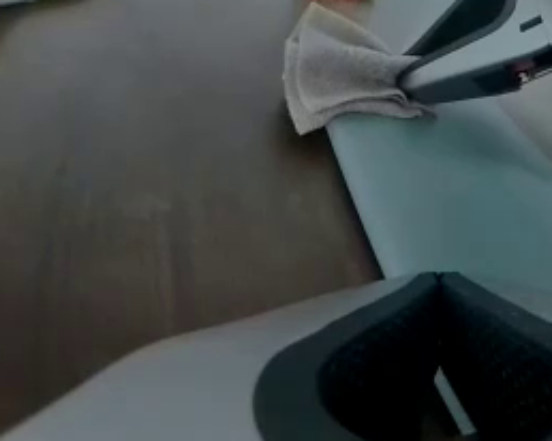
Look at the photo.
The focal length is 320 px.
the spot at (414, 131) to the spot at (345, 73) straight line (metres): 0.06
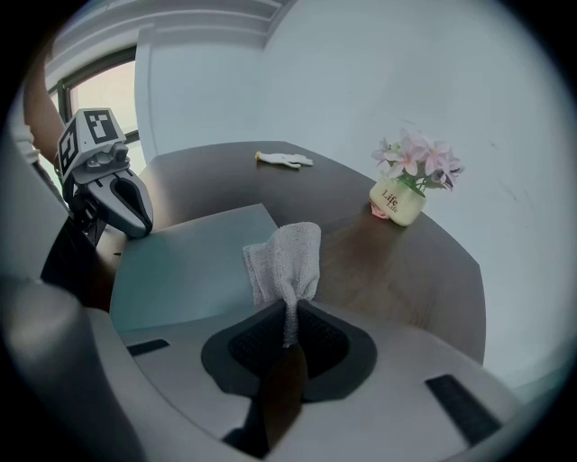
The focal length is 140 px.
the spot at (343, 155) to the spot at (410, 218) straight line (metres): 0.46
